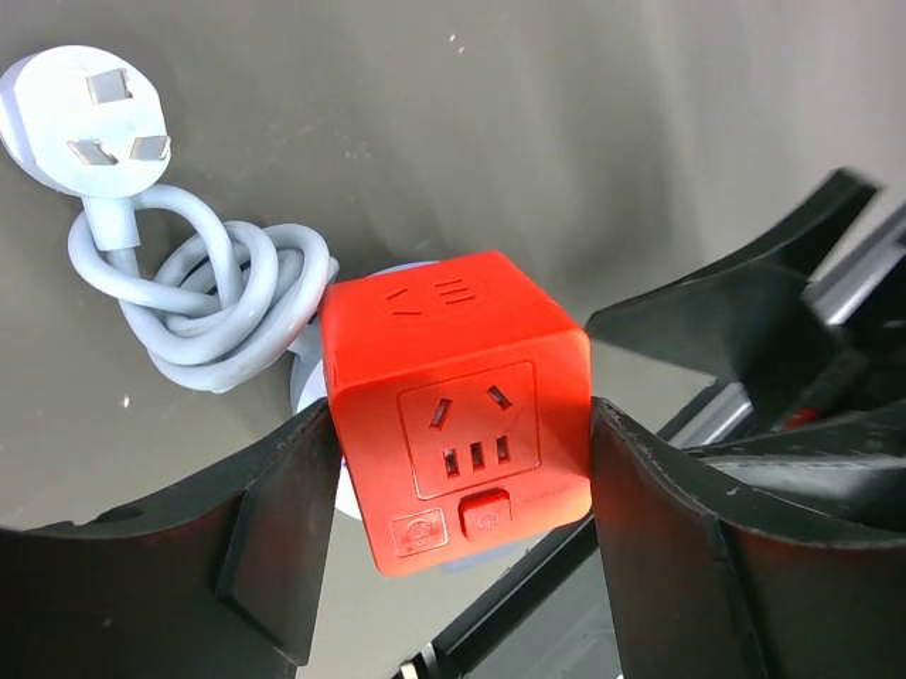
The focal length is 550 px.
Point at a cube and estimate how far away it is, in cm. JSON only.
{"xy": [460, 425], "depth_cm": 12.3}
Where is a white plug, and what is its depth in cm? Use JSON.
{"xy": [92, 135], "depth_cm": 14.0}
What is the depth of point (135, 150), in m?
0.146
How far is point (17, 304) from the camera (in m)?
0.158
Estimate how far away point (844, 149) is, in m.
0.357
